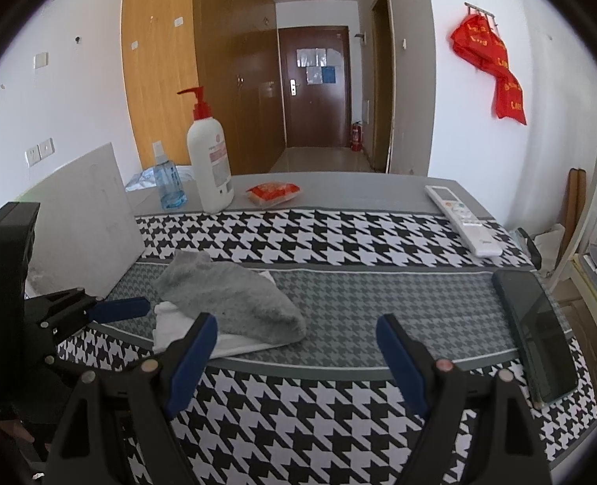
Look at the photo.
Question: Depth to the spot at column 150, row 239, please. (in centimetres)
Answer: 31.6 cm

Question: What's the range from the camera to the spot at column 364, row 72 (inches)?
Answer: 103.1 in

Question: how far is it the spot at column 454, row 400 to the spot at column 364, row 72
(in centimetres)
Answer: 361.8 cm

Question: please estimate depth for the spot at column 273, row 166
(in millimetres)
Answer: 2939 mm

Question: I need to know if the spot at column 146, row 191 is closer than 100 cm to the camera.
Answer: yes

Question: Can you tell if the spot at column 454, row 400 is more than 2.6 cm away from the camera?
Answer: yes

